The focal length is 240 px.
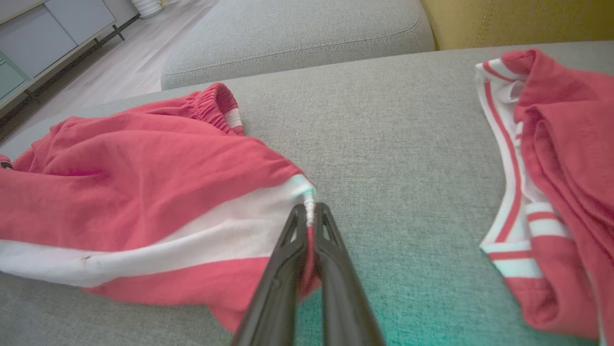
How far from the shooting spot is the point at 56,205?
0.126 meters

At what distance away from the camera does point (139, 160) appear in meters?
0.118

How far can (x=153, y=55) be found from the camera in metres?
1.673

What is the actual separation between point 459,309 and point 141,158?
163 mm

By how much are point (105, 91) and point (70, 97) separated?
0.392 meters

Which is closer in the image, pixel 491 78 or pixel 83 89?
pixel 491 78

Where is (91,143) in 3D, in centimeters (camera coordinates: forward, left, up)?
(13.1, 12.3, 2.8)

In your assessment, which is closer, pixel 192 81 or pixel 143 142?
pixel 143 142

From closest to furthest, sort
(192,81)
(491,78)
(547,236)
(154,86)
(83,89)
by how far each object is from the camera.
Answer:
1. (547,236)
2. (491,78)
3. (192,81)
4. (154,86)
5. (83,89)

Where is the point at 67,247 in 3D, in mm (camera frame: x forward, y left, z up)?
(126, 133, -31)

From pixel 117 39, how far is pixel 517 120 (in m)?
3.329

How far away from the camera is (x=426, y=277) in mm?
108

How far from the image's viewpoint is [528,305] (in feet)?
0.294

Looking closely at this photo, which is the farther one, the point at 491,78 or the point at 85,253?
the point at 491,78

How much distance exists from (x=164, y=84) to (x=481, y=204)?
58.6cm

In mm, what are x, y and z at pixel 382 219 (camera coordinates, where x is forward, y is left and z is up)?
(128, -41, -15)

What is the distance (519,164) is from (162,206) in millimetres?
183

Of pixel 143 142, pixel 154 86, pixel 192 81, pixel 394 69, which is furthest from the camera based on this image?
pixel 154 86

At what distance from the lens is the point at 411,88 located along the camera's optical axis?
0.198 meters

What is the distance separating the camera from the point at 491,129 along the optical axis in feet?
0.495

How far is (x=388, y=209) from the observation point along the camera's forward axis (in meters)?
0.131

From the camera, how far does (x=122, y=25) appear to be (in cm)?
250.1

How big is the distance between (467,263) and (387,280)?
0.038m
